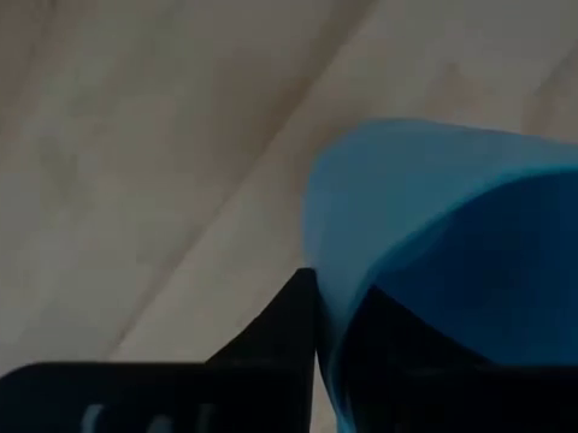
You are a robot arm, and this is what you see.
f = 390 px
In the actual world, point (573, 52) is how far from point (114, 189) in centimetres? Answer: 24.1 centimeters
distance from camera to point (532, 319) in centimetres? Answer: 11.7 centimeters
Estimate how far from the lens point (178, 84) is. Use centimetres. Answer: 17.7 centimeters
how far is it point (419, 43) to point (284, 214)
Use centimetres. Answer: 10.6 centimeters
